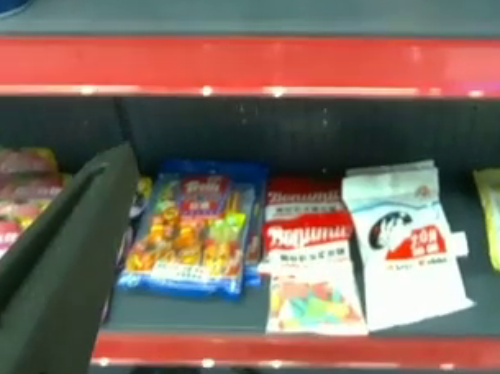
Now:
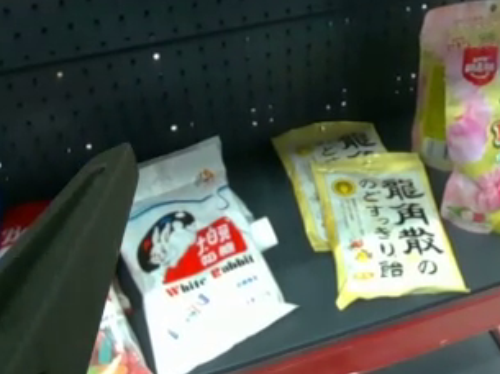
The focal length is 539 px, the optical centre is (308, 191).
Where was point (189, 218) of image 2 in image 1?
[408, 219]
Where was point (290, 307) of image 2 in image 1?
[470, 303]
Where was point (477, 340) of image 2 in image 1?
out of view
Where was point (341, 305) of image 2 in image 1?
out of view
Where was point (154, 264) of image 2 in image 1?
[380, 245]
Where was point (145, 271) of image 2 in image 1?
[372, 248]
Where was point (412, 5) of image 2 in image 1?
out of view
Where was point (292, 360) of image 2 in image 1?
[463, 341]
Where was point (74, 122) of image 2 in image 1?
[337, 128]
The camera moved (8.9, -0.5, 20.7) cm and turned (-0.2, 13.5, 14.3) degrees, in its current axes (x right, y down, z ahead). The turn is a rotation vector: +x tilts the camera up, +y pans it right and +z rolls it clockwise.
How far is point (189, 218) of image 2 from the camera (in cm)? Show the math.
In image 1: (408, 219)
Lens distortion: small
Without the rotation = (408, 219) rotated by (0.2, -13.5, -14.3) degrees = (285, 207)
Parallax in x = 285 − 189 = 96 px
Pixels from centre = 285 − 308 = -23 px
Depth = (focal length × move right − pixels from centre × move ahead) ÷ parallax = (539 × 8.9 − (-23) × 20.7) ÷ 96 = (4797.1 − (-476.1)) ÷ 96 = 5273.2 ÷ 96 = 54.9 cm
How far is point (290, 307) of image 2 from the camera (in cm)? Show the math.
In image 1: (470, 303)
Lens distortion: small
Without the rotation = (470, 303) rotated by (0.2, -13.5, -14.3) degrees = (361, 270)
Parallax in x = 361 − 290 = 71 px
Pixels from centre = 361 − 308 = 53 px
Depth = (focal length × move right − pixels from centre × move ahead) ÷ parallax = (539 × 8.9 − 53 × 20.7) ÷ 71 = (4797.1 − 1097.1) ÷ 71 = 3700 ÷ 71 = 52.1 cm
